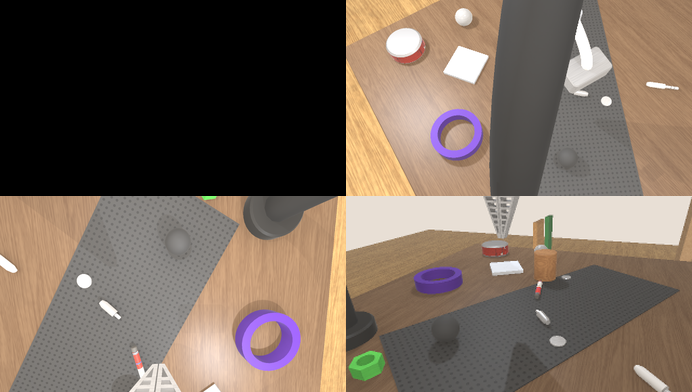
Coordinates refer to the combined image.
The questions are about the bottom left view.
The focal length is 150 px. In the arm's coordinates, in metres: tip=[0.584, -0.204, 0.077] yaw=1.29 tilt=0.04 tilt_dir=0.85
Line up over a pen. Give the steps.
Pen: at (138, 360)
Going straight down, the gripper lands at: (161, 324)
Error right in the picture ~ -0.041 m
Error up in the picture ~ -0.061 m
Picture right, in the arm's axes = (cos(yaw), sin(yaw)) = (cos(1.29), sin(1.29)) = (0.277, 0.961)
Picture up, in the arm's axes = (-sin(yaw), cos(yaw)) = (-0.961, 0.277)
Move = error right * picture right + error up * picture up = -0.041 * (0.277, 0.961) + (-0.061) * (-0.961, 0.277) = (0.047, -0.056) m
Target = tip + move = (0.584, -0.204) + (0.047, -0.056) = (0.631, -0.260) m
Length of the move = sqrt(0.047**2 + (-0.056)**2) = 0.073 m
Lined up already (within 0.02 m)? 0.073 >= 0.02, so no
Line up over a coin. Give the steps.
Coin: at (84, 281)
Going straight down, the gripper lands at: (161, 324)
Error right in the picture ~ -0.124 m
Error up in the picture ~ 0.078 m
Picture right, in the arm's axes = (cos(yaw), sin(yaw)) = (cos(1.29), sin(1.29)) = (0.277, 0.961)
Picture up, in the arm's axes = (-sin(yaw), cos(yaw)) = (-0.961, 0.277)
Move = error right * picture right + error up * picture up = -0.124 * (0.277, 0.961) + 0.078 * (-0.961, 0.277) = (-0.109, -0.098) m
Target = tip + move = (0.584, -0.204) + (-0.109, -0.098) = (0.475, -0.302) m
Length of the move = sqrt((-0.109)**2 + (-0.098)**2) = 0.147 m
Lined up already (within 0.02 m)? 0.147 >= 0.02, so no
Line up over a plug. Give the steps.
Plug: at (109, 309)
Going straight down, the gripper lands at: (161, 324)
Error right in the picture ~ -0.083 m
Error up in the picture ~ 0.031 m
Picture right, in the arm's axes = (cos(yaw), sin(yaw)) = (cos(1.29), sin(1.29)) = (0.277, 0.961)
Picture up, in the arm's axes = (-sin(yaw), cos(yaw)) = (-0.961, 0.277)
Move = error right * picture right + error up * picture up = -0.083 * (0.277, 0.961) + 0.031 * (-0.961, 0.277) = (-0.053, -0.071) m
Target = tip + move = (0.584, -0.204) + (-0.053, -0.071) = (0.531, -0.275) m
Length of the move = sqrt((-0.053)**2 + (-0.071)**2) = 0.089 m
Lined up already (within 0.02 m)? 0.089 >= 0.02, so no
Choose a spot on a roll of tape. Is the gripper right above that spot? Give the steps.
Roll of tape: at (283, 347)
Going straight down, the gripper lands at: (161, 324)
Error right in the picture ~ 0.223 m
Error up in the picture ~ -0.046 m
Picture right, in the arm's axes = (cos(yaw), sin(yaw)) = (cos(1.29), sin(1.29)) = (0.277, 0.961)
Picture up, in the arm's axes = (-sin(yaw), cos(yaw)) = (-0.961, 0.277)
Move = error right * picture right + error up * picture up = 0.223 * (0.277, 0.961) + (-0.046) * (-0.961, 0.277) = (0.106, 0.202) m
Target = tip + move = (0.584, -0.204) + (0.106, 0.202) = (0.690, -0.002) m
Length of the move = sqrt(0.106**2 + 0.202**2) = 0.228 m
Lined up (within 0.02 m)? 0.228 >= 0.02, so no
